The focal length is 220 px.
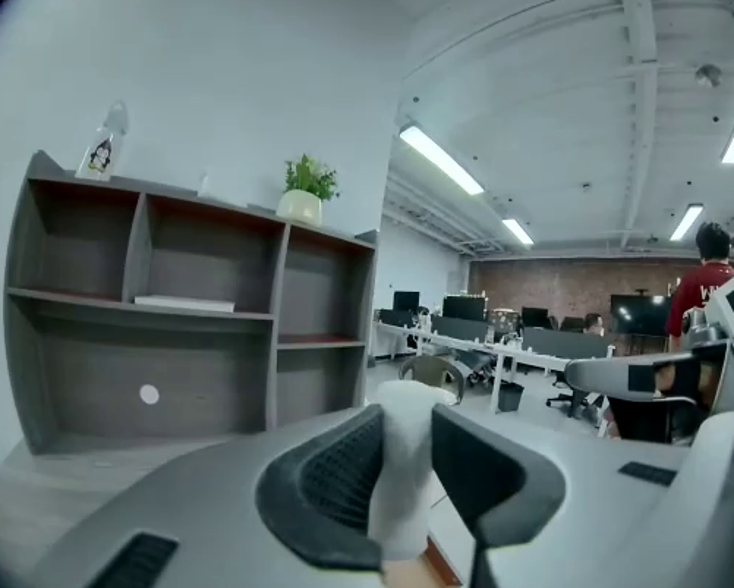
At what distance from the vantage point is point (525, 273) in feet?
13.35

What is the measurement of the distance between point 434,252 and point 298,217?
4.55 m

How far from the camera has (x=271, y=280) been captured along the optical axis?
517mm

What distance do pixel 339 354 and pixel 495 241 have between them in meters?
4.61

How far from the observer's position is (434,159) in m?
1.70

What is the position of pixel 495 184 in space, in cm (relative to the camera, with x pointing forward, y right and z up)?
(242.8, 165.0, 147.9)

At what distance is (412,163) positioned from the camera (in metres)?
2.42

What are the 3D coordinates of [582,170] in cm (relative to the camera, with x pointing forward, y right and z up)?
(159.6, 235.3, 144.4)

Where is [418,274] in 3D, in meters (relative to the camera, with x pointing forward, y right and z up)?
(4.423, 1.045, 0.398)

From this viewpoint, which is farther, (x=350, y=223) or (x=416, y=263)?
(x=416, y=263)

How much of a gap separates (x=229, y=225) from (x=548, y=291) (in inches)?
202.67

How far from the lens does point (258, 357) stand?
55.8 centimetres

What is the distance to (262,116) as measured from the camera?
511 mm

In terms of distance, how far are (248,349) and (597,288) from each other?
5236 millimetres

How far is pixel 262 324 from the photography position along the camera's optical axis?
0.56 meters

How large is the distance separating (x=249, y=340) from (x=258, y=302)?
0.330ft

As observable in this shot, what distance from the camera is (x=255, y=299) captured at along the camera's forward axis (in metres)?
0.55

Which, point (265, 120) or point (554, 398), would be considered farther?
point (554, 398)

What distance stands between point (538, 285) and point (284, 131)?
5054 mm

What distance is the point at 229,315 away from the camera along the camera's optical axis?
0.41 meters

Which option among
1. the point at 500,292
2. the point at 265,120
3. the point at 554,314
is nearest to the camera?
the point at 265,120

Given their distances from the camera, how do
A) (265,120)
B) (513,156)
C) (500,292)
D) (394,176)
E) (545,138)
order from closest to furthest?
(265,120)
(545,138)
(513,156)
(394,176)
(500,292)
